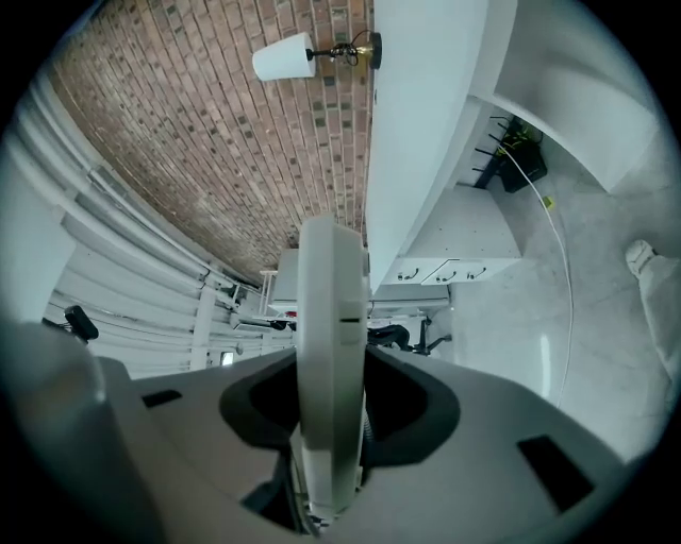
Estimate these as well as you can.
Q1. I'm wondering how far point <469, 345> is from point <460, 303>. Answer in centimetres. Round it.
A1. ~32 cm

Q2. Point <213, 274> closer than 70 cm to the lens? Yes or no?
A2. No

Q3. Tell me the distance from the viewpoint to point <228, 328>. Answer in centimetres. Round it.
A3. That's 228 cm.

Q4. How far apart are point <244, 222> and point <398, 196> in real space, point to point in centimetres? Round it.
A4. approx 125 cm

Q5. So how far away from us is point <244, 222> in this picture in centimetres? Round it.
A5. Roughly 118 cm.

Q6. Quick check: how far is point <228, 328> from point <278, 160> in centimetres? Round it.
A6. ~268 cm

